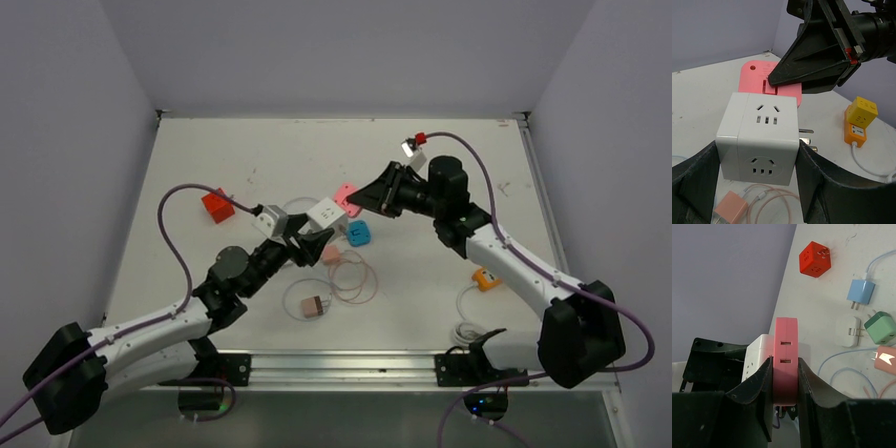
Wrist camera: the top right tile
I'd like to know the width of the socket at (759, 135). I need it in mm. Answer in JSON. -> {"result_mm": 57}
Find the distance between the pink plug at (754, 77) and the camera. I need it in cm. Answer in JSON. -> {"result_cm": 19.3}
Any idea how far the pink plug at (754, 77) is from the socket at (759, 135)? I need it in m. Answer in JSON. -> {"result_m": 0.086}
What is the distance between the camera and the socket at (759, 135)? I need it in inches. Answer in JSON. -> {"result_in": 5.0}
